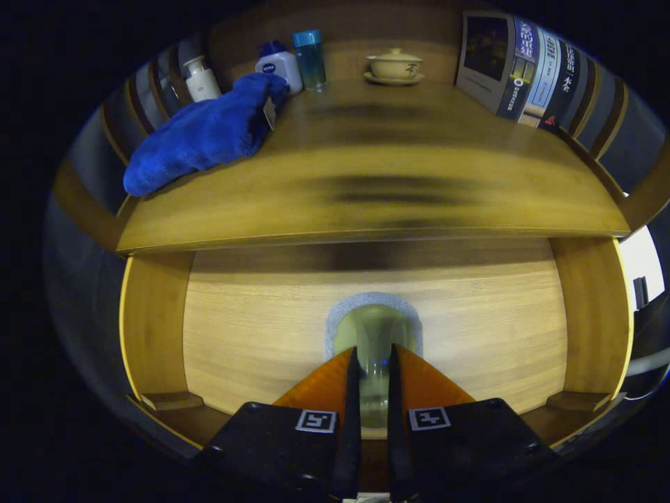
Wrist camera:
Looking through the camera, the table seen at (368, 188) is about 12.7 cm away.
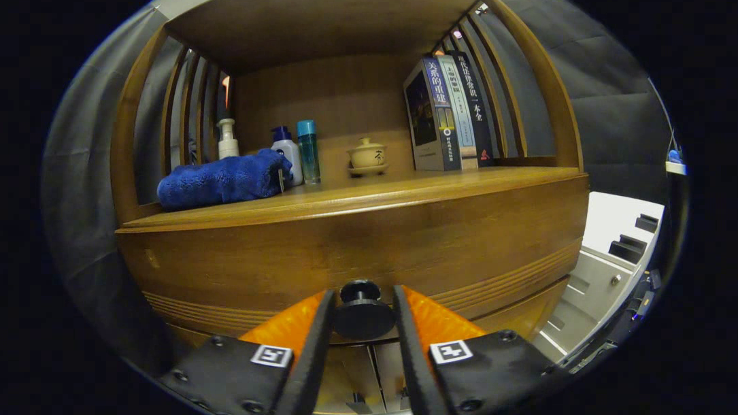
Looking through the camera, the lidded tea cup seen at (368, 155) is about 42.9 cm away.
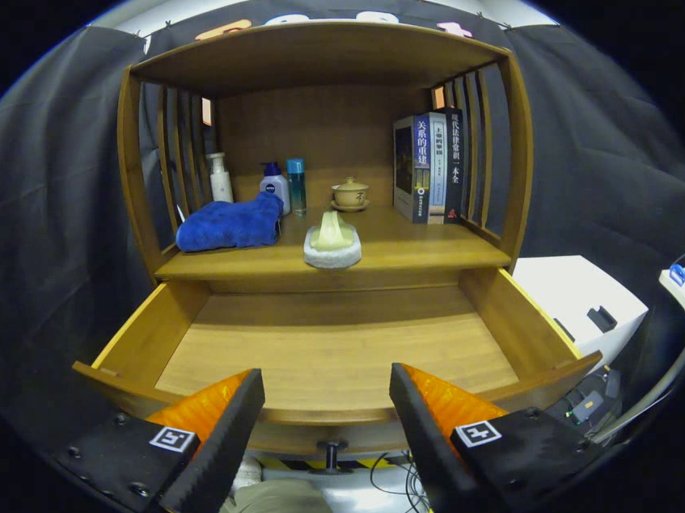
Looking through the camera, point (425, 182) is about 46.1 cm away.
